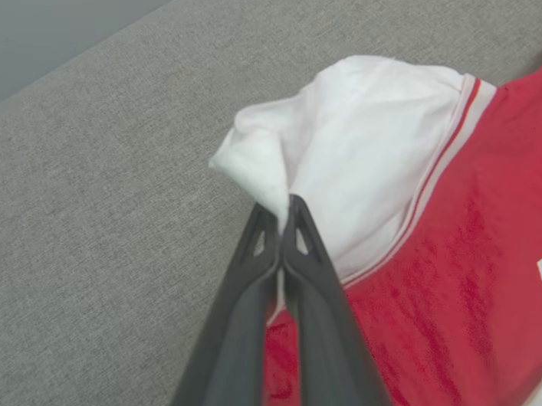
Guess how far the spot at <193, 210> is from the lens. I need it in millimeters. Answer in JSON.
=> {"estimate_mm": 204}
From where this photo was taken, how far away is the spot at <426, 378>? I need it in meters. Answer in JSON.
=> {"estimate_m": 0.172}
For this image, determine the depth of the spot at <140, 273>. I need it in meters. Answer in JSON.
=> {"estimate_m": 0.196}
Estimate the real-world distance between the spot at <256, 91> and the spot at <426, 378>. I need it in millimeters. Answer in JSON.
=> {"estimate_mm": 176}
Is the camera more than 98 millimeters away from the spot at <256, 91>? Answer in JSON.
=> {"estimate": true}
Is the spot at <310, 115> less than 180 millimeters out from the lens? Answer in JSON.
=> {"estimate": true}
